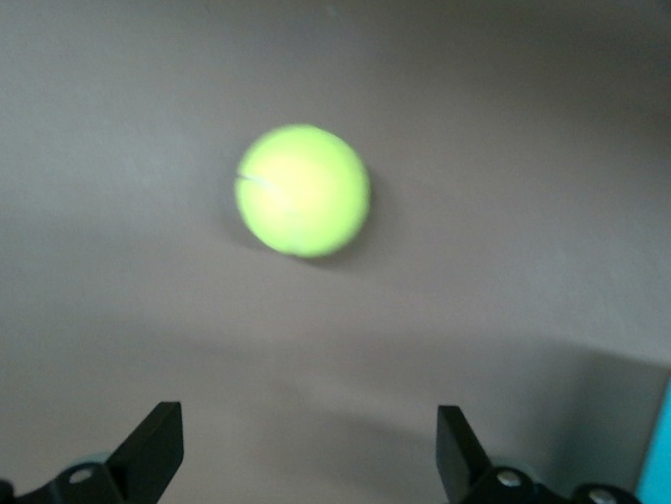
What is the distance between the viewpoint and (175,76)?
26.0 cm

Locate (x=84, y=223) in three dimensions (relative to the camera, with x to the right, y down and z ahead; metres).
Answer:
(-0.151, -0.017, 0.262)

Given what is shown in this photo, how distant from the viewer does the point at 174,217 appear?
0.260 metres

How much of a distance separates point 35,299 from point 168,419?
0.179 metres

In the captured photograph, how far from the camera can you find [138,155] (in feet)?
0.857

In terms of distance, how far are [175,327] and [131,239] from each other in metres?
0.059

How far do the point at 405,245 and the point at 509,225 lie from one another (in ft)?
0.207

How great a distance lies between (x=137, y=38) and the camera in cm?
26.1

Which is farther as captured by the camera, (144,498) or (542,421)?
(542,421)

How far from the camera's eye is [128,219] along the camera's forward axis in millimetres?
261

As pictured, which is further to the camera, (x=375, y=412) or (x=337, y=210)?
(x=375, y=412)

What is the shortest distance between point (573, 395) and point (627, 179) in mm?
133

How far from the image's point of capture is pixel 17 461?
261 mm

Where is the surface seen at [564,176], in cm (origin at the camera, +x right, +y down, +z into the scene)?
(13.7, -4.5, 25.5)

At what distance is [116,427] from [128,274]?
0.092 m

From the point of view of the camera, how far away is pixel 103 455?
0.256 metres

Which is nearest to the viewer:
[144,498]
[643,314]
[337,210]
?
[144,498]

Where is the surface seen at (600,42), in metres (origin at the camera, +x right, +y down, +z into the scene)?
(0.157, -0.125, 0.254)

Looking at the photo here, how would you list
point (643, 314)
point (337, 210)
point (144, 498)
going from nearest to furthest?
point (144, 498), point (337, 210), point (643, 314)

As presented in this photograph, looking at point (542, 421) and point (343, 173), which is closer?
point (343, 173)

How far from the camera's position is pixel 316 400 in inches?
10.14

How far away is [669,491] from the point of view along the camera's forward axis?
0.821 ft

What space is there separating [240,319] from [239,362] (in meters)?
0.025
